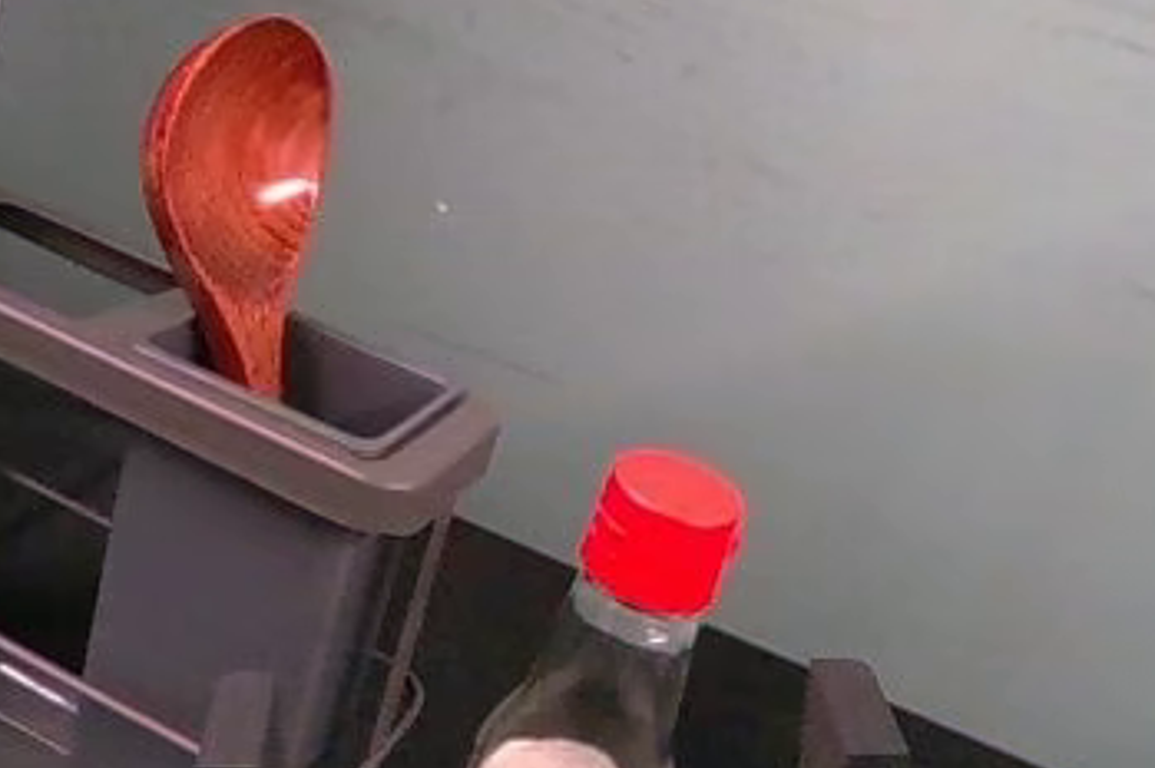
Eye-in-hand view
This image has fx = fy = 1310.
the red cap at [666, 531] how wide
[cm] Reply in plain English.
The width of the red cap at [666, 531] is 2.9 cm.

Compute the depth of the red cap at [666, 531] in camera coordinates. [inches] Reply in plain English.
The red cap at [666, 531] has a depth from the camera of 10.2 in.

